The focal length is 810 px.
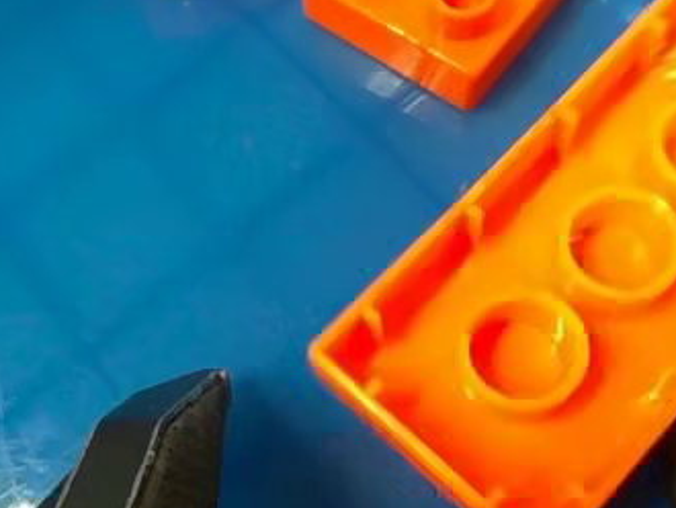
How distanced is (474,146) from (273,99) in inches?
1.21

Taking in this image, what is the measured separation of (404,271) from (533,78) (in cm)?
5.1

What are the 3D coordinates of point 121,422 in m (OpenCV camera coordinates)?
(-0.021, 0.016, 0.076)

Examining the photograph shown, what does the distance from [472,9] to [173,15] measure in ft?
0.157

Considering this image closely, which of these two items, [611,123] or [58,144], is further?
[58,144]

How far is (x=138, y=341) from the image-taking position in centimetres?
11.0

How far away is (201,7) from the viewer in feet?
0.431

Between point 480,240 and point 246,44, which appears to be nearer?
point 480,240

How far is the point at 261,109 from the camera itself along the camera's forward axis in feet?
0.405

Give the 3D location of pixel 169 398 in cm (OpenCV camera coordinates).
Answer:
(-1.8, 1.5, 8.3)

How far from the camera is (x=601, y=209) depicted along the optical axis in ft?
0.298

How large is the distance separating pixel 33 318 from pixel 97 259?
0.012 meters

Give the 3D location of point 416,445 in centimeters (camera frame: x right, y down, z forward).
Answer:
(0.8, 1.9, 7.9)

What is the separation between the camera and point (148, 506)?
0.216ft

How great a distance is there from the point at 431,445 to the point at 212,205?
0.053 m

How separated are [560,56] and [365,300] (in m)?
0.061

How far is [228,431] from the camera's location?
105mm

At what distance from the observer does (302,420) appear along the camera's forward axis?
0.342 feet

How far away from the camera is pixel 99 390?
10.8cm

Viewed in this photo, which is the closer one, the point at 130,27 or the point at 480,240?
the point at 480,240

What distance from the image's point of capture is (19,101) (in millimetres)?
126
